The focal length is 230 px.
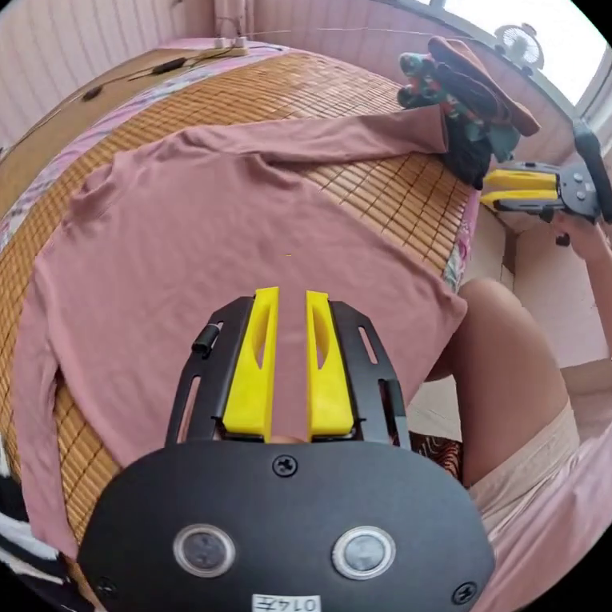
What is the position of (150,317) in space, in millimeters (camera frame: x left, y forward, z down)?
(192, 240, 17)

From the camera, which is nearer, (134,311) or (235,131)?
(134,311)

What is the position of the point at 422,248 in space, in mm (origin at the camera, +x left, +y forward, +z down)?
(-180, 317, -86)

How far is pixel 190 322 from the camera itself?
0.246m

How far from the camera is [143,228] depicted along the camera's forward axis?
0.267 meters

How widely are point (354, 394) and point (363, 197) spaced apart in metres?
0.333

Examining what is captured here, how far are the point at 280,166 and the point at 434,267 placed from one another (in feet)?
0.957

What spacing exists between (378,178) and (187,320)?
0.374m

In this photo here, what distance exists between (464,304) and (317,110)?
1.647 feet

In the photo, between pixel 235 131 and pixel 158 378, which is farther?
pixel 235 131

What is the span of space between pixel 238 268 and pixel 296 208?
12.0cm

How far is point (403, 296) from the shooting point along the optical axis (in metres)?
0.290

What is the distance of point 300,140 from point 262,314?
1.262ft

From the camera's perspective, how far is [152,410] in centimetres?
21.2

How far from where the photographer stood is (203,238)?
27.5cm

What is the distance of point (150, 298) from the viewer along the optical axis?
24.6 cm

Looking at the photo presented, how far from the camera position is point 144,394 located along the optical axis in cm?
21.5

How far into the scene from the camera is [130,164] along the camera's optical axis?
27.6 cm

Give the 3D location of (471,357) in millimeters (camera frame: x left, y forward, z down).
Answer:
(-254, 291, 82)

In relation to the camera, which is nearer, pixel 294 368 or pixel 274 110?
pixel 294 368

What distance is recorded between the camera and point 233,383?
73 millimetres
